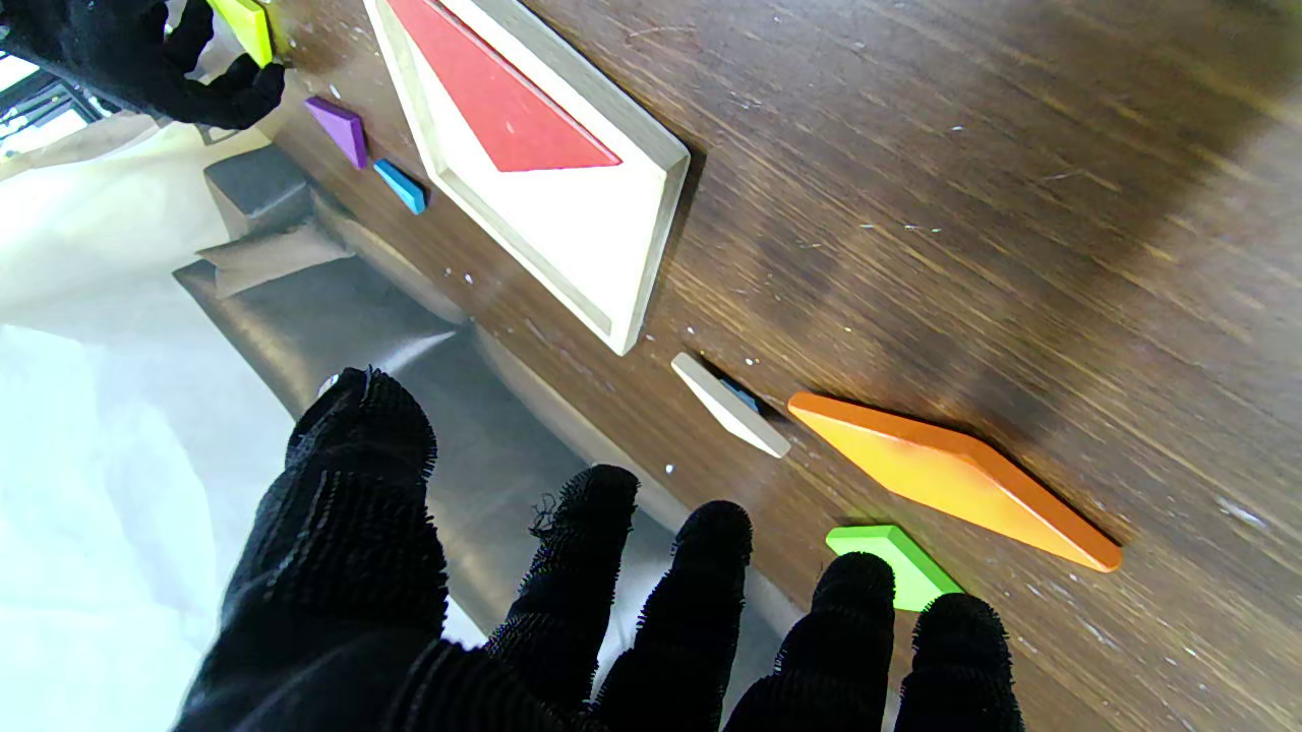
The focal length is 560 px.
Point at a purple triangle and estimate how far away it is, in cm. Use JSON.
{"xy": [341, 123], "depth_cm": 40.2}
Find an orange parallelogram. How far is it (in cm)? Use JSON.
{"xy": [929, 464], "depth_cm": 17.2}
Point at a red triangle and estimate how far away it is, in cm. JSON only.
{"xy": [531, 135], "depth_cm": 20.3}
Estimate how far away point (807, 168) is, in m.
0.138
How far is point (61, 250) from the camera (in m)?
0.704
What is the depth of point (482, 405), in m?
0.617
